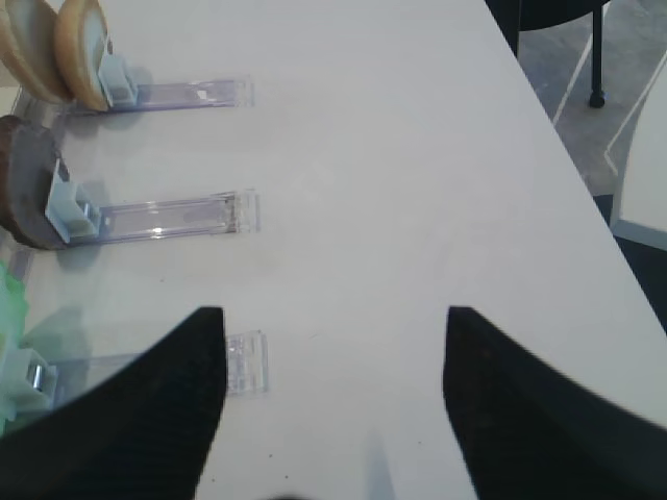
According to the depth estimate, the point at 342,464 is 29.6 centimetres from the camera.
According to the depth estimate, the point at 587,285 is 37.0 centimetres from the camera.
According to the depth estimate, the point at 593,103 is 163.8 centimetres from the camera.
